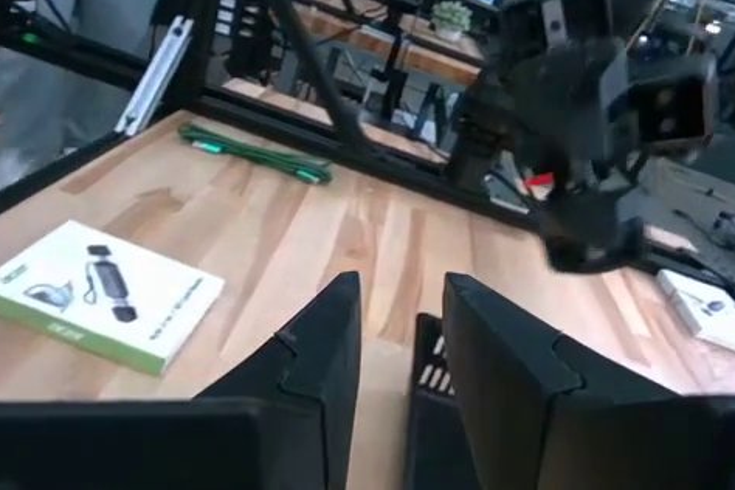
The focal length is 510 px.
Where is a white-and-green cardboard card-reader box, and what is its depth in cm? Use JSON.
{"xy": [92, 290], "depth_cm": 30.2}
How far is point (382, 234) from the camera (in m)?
0.506
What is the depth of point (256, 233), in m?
0.439
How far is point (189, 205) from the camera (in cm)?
44.1
